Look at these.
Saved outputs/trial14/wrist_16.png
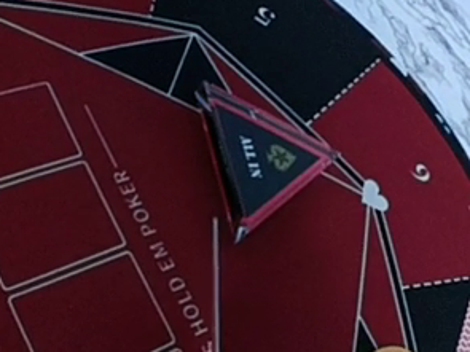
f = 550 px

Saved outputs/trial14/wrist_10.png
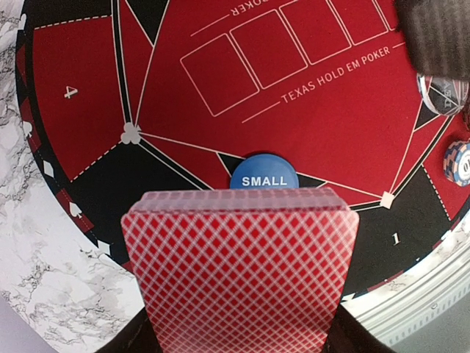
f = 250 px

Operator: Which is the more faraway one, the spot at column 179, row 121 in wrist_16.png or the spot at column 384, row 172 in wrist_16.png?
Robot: That's the spot at column 384, row 172 in wrist_16.png.
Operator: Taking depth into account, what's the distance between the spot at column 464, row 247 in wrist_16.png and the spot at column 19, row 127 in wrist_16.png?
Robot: Close to 22.0 cm.
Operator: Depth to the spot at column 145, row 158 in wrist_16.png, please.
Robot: The camera is 20.7 cm from the spot at column 145, row 158 in wrist_16.png.
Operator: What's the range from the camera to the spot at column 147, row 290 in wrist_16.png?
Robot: 18.1 cm, roughly.
